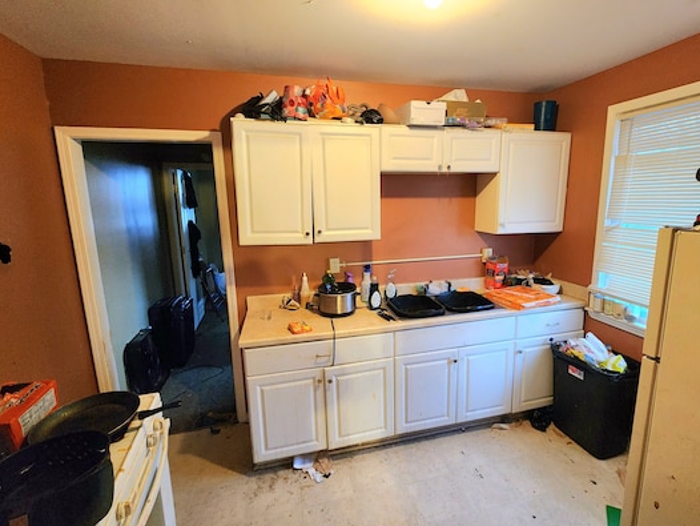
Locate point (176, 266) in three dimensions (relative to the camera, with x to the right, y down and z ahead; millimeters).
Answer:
(-2115, 55, 4367)

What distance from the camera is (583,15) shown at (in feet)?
4.96

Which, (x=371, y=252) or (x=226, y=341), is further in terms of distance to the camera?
(x=226, y=341)

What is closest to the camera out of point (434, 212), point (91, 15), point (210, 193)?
point (91, 15)

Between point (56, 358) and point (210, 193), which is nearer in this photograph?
point (56, 358)

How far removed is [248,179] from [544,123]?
7.14 ft

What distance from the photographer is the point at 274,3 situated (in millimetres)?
1499

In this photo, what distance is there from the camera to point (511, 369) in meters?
2.35

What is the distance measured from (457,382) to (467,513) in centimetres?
73

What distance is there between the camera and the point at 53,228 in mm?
2104

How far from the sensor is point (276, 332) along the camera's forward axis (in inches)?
80.7

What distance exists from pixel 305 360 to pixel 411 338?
67cm

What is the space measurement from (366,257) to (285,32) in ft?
4.83

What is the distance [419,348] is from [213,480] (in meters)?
1.47

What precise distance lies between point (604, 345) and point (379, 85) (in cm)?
240

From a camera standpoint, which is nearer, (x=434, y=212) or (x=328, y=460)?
(x=328, y=460)

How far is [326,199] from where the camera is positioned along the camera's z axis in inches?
86.1

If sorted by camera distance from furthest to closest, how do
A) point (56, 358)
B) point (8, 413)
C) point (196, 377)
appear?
point (196, 377)
point (56, 358)
point (8, 413)

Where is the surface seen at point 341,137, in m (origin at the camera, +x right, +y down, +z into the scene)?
(-0.05, -0.77, 2.13)

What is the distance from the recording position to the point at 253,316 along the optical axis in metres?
2.33

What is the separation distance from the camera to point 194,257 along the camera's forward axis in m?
4.99

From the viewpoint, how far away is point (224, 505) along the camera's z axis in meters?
1.91

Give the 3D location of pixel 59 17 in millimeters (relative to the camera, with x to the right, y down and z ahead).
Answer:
(-1295, -1095, 1642)
